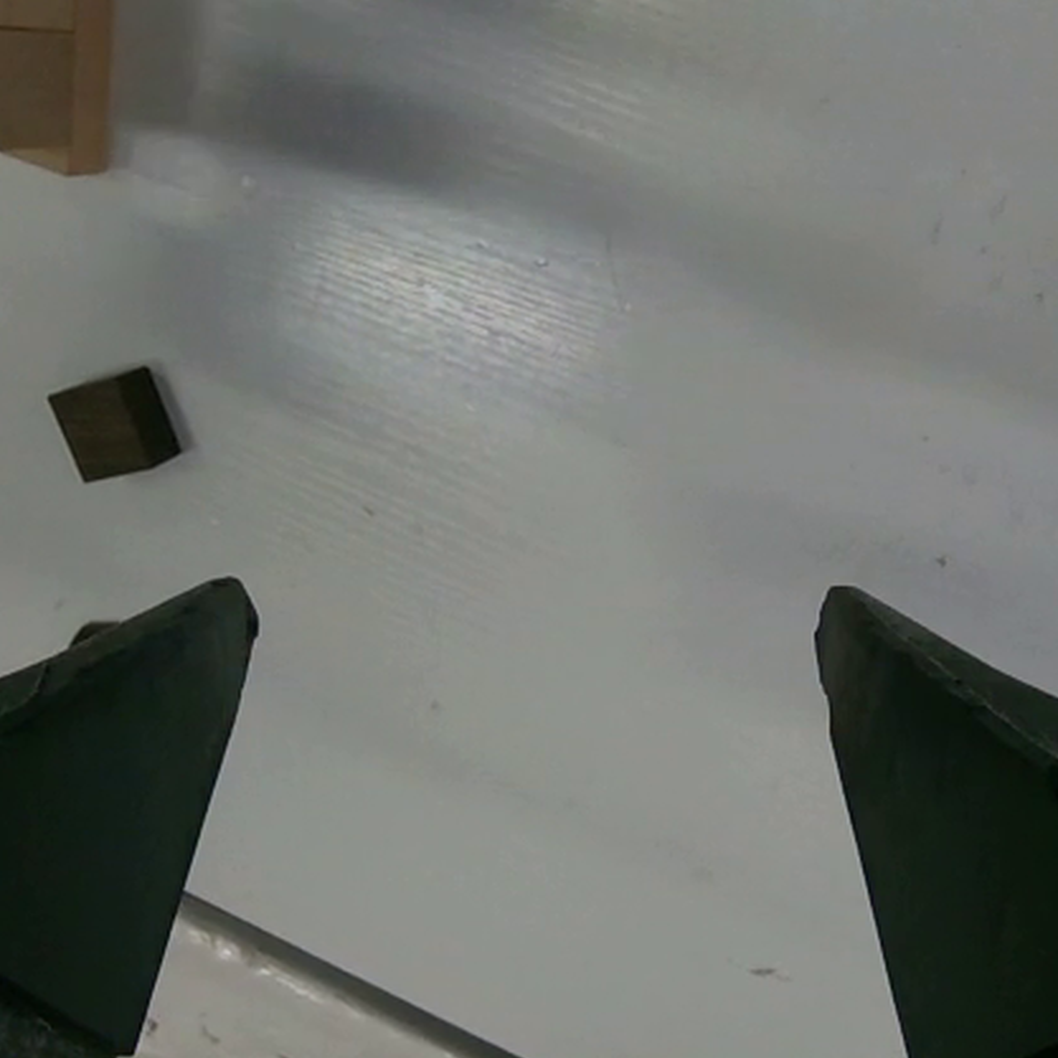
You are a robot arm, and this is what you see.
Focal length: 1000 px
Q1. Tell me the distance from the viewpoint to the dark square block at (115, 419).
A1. 30.3cm

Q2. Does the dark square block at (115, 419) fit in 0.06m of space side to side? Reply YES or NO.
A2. YES

